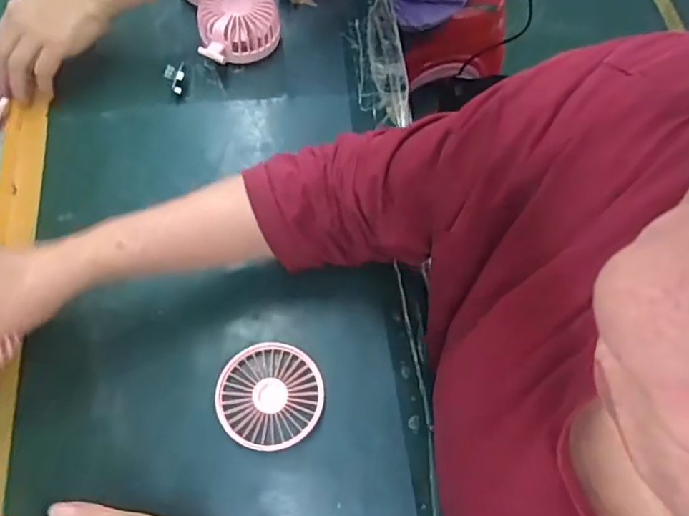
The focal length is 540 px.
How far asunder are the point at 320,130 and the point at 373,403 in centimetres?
29.3

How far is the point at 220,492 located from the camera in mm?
432

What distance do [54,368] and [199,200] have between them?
0.654 ft

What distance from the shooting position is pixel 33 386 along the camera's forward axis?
1.502 feet

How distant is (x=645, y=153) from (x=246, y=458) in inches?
14.27

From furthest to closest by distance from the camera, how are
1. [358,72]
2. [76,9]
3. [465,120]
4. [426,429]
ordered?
[358,72], [76,9], [426,429], [465,120]

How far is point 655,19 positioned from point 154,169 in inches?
73.34

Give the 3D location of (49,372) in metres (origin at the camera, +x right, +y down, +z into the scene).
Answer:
(-0.251, 0.098, 0.463)

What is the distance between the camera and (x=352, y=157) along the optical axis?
417 millimetres

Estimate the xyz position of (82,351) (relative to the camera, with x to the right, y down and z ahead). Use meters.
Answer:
(-0.228, 0.082, 0.472)

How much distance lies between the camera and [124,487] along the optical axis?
432mm

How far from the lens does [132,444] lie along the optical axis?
0.449 meters

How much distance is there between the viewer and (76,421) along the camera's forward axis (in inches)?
17.77

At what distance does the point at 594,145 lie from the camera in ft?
0.795

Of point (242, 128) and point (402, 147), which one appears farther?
point (242, 128)

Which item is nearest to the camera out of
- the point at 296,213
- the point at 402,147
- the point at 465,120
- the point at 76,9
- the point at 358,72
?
the point at 465,120

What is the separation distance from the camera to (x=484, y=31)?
1.040m

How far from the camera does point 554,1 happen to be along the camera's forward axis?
1659 mm

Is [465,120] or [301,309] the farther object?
[301,309]

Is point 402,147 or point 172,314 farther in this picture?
point 172,314

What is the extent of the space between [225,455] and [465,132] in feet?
1.039

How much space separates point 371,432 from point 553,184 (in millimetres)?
282

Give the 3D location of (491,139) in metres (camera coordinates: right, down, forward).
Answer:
(0.078, -0.063, 0.291)
